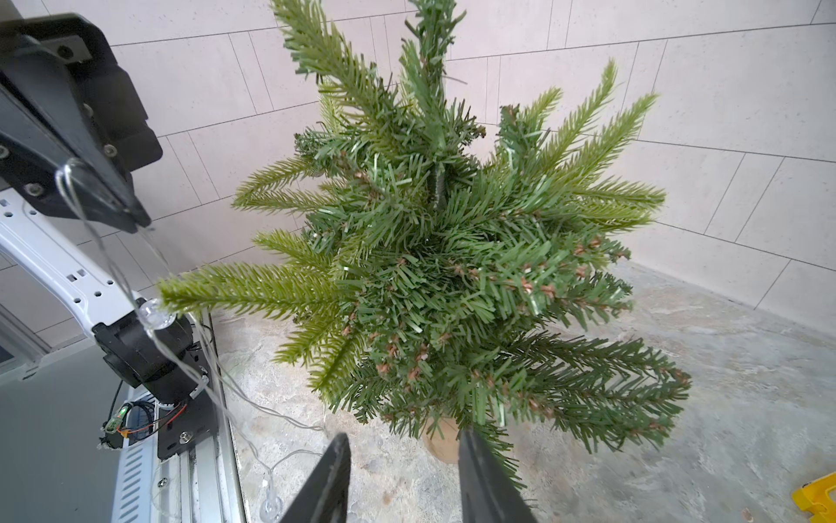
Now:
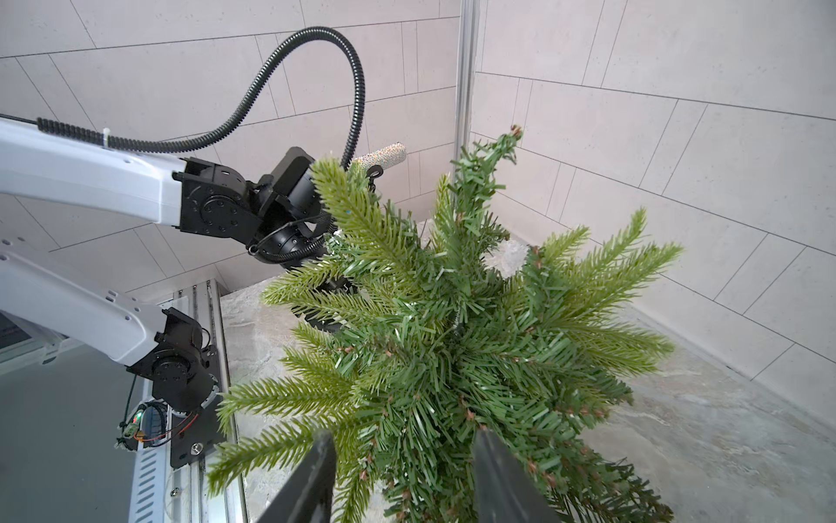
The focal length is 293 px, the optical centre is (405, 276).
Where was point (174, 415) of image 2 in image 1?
[161, 408]
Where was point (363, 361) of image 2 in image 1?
[341, 234]
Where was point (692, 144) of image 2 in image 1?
[658, 82]
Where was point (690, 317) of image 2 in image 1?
[684, 257]
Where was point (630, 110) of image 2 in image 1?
[596, 63]
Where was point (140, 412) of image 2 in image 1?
[124, 409]
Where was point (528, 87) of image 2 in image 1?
[497, 63]
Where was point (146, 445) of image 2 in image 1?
[132, 440]
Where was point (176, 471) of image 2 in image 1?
[164, 462]
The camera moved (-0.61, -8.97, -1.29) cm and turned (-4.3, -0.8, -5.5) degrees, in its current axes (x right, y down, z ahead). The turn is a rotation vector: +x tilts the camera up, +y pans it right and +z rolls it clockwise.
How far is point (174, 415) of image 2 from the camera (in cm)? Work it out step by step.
Same point in image 1: (161, 408)
Lens distortion: small, but non-square pixels can throw off triangulation
Estimated depth ≈ 46.2 cm
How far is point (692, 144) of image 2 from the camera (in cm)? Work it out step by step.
Same point in image 1: (658, 82)
Lens distortion: small, but non-square pixels can throw off triangulation
Estimated depth ≈ 44.0 cm
